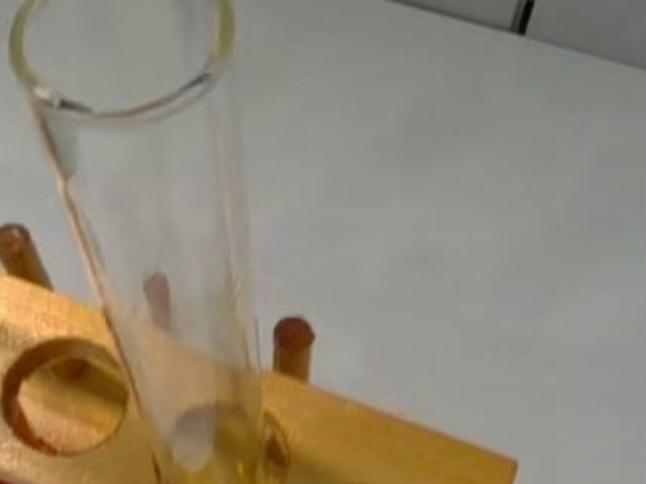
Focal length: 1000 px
Query: Compare the depth of pixel <527, 45> and pixel <362, 359>; which is closer to the camera?
Result: pixel <362, 359>
Query: Depth ordering question: pixel <614, 469> in front of pixel <367, 100> relative to the camera?
Result: yes
Query: How far back from the lens is pixel <124, 475> (centimetres)? Round it. Just the number.
Result: 16
Query: I need to know: is pixel <498, 90> nearer the camera than pixel <350, 379> is?
Result: no
